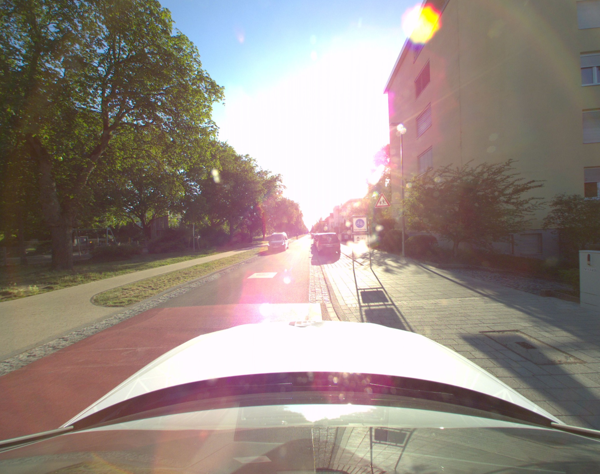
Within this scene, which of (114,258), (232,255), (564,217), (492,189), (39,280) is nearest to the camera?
(39,280)

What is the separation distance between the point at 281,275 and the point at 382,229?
1554 centimetres

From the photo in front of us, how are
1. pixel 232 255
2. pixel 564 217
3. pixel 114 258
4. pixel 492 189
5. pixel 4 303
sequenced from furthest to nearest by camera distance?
pixel 232 255 > pixel 114 258 > pixel 564 217 > pixel 492 189 > pixel 4 303

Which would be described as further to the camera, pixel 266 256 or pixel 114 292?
pixel 266 256

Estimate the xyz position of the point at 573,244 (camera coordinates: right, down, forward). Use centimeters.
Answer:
(1038, 31, 866)

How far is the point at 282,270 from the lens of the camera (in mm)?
9936

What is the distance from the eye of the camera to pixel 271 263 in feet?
42.5

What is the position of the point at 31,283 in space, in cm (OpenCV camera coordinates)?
(-882, 153, 726)

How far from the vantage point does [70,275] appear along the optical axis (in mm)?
8477

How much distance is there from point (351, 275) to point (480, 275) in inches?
155

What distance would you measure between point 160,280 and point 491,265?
42.8 feet

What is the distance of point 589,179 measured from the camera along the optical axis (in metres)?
11.0

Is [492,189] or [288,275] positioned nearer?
[288,275]

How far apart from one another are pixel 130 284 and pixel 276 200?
123ft

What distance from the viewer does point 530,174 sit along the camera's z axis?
36.7ft

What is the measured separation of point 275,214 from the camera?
1781 inches

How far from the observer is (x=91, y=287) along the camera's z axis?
288 inches

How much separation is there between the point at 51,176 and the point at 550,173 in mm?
22060

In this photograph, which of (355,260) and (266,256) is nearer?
(355,260)

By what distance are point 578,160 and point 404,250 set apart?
9007mm

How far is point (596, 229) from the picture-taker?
8581 mm

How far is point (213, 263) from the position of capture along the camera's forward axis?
1326 centimetres

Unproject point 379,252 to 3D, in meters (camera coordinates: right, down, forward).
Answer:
(4.99, 1.10, 14.98)
